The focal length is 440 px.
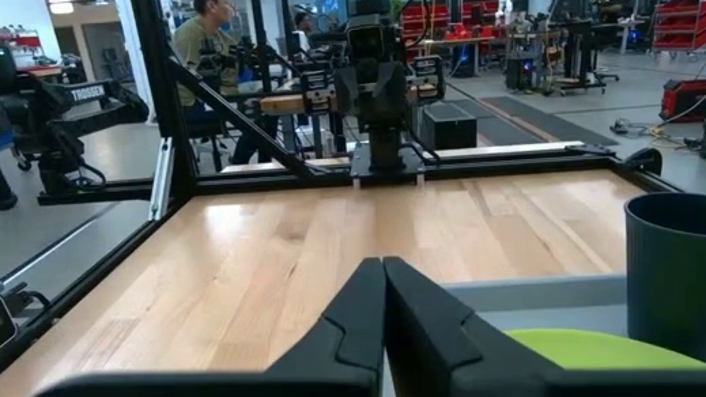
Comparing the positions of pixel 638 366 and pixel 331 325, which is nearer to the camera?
pixel 331 325

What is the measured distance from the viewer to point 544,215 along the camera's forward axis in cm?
58.1

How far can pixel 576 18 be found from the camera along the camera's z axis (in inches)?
196.70

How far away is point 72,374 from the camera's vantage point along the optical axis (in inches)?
13.65

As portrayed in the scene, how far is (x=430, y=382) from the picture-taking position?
0.221ft

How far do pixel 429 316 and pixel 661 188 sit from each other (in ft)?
2.233

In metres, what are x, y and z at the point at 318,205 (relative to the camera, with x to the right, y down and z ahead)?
(-0.054, 0.012, 0.689)

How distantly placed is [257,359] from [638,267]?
0.291 meters

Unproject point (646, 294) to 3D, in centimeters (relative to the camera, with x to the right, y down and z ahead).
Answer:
(20.6, 6.7, 30.7)

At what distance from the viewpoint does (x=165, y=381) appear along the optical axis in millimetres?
33

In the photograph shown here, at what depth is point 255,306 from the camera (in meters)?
0.424

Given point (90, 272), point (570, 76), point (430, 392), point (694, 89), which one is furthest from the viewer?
point (570, 76)

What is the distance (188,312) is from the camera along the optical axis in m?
0.423

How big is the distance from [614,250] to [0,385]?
0.586 m

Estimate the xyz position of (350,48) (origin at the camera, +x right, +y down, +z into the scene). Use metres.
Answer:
(-0.004, -0.200, 0.584)

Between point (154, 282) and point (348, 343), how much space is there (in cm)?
48.8

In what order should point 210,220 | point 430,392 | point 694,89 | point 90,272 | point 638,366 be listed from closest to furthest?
point 430,392, point 638,366, point 90,272, point 210,220, point 694,89

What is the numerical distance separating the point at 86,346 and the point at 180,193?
0.437m

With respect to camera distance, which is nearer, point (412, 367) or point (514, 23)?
point (412, 367)

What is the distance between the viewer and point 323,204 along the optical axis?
0.694 meters

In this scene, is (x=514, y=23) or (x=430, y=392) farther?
(x=514, y=23)

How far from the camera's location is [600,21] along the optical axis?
5.111m

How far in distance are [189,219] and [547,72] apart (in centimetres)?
543.7
